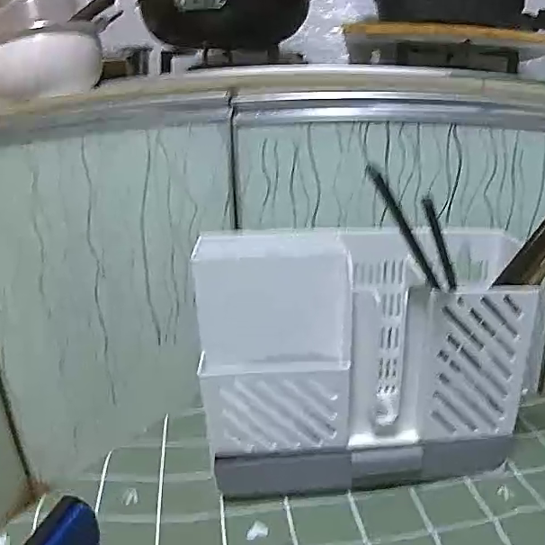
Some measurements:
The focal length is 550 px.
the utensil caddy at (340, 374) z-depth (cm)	37.8
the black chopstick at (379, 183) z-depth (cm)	31.1
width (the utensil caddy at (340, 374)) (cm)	24.0
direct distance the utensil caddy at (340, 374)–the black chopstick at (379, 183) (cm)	13.3
